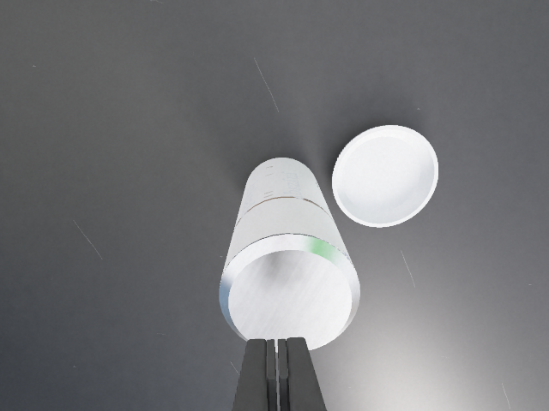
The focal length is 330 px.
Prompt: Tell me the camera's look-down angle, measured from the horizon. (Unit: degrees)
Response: ~70 degrees

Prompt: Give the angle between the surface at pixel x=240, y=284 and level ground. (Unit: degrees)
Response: ~0 degrees

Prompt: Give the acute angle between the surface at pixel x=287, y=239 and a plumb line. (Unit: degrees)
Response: ~44 degrees

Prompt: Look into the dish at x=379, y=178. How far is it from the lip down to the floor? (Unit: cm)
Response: ~0.9 centimeters

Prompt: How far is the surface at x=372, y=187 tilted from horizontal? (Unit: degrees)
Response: ~0 degrees

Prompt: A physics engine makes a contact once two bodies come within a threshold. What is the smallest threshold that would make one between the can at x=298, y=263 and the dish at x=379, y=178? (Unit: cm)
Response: ~0.9 centimeters

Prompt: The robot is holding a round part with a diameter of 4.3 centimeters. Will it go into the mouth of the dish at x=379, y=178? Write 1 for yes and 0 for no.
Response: 1

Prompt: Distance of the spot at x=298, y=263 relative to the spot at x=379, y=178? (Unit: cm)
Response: ~14.8 centimeters

